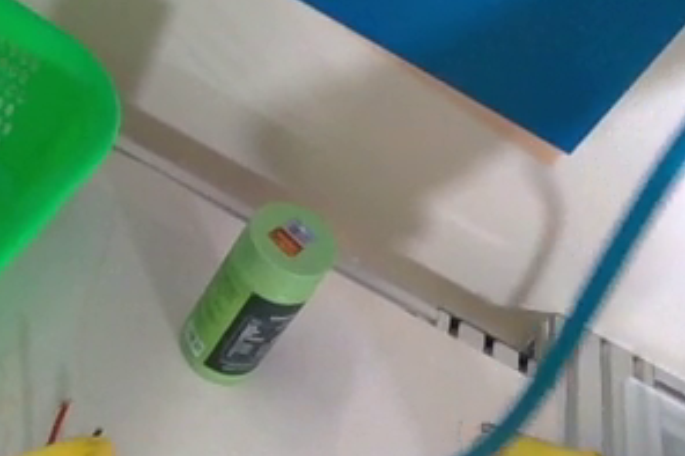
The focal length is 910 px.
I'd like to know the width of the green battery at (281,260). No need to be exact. 0.05 m wide.
